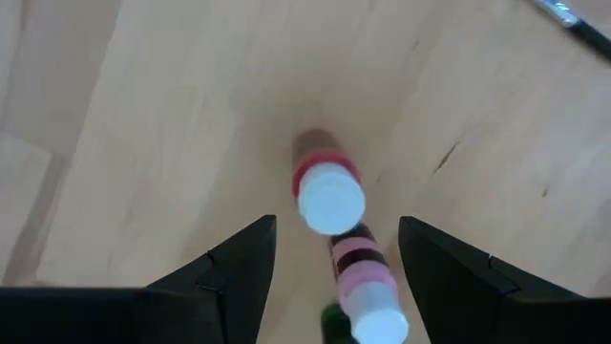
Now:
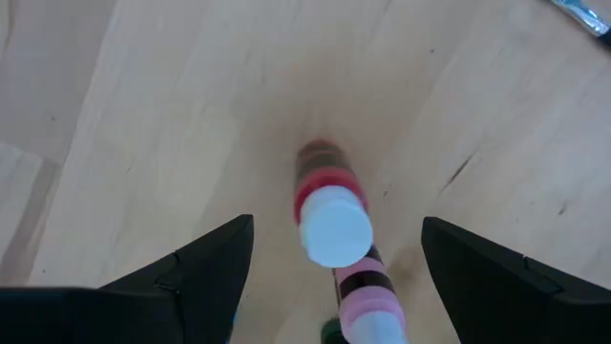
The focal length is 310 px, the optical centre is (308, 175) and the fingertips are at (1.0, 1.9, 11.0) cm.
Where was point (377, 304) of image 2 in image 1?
[371, 276]
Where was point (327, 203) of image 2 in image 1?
[324, 175]
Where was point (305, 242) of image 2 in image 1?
[304, 211]
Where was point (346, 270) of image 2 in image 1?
[342, 247]
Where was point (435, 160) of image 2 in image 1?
[424, 146]
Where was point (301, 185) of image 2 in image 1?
[298, 164]
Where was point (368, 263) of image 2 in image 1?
[363, 242]
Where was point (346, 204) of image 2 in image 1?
[341, 178]
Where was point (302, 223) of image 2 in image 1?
[300, 195]
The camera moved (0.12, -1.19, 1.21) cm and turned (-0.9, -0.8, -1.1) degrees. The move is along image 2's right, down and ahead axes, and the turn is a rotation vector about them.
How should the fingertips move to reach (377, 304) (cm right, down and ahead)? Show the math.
Same point in image 1: (371, 276)
Lens distortion: small
Without the rotation = (371, 276) rotated by (0.9, 0.8, 1.1) degrees = (373, 272)
Parallax in y = 272 - 304 = -32 px
Pixels from centre = 272 - 175 = 97 px
Depth = (focal length * move down - pixels from centre * move ahead) / parallax = (310 * (-1.19) - 97 * 1.21) / (-32) = (-368.9 - 117.37) / (-32) = -486.27 / (-32) = 15.2 cm
Right of the camera = (x - centre x) * depth / focal length = (377 - 308) * 15.2 / 310 = 3.4 cm
Down from the camera = (y - centre y) * depth / focal length = (304 - 175) * 15.2 / 310 = 6.3 cm
From the fingertips = (right, down, depth) - fingertips = (3.4, 6.3, 15.2) - (1.0, 1.9, 11.0) = (2.4, 4.4, 4.2) cm
Would the fingertips close on that exact spot? no
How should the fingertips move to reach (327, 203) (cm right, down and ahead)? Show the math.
Same point in image 1: (324, 175)
Lens distortion: small
Without the rotation = (324, 175) rotated by (0.9, 0.8, 1.1) degrees = (328, 170)
Parallax in y = 170 - 203 = -33 px
Pixels from centre = 170 - 175 = -5 px
Depth = (focal length * move down - pixels from centre * move ahead) / parallax = (310 * (-1.19) - (-5) * 1.21) / (-33) = (-368.9 - (-6.05)) / (-33) = -362.85 / (-33) = 11.0 cm
Right of the camera = (x - centre x) * depth / focal length = (327 - 308) * 11.0 / 310 = 0.7 cm
Down from the camera = (y - centre y) * depth / focal length = (203 - 175) * 11.0 / 310 = 1.0 cm
From the fingertips = (right, down, depth) - fingertips = (0.7, 1.0, 11.0) - (1.0, 1.9, 11.0) = (-0.3, -0.9, 0.0) cm
Would the fingertips close on that exact spot? yes
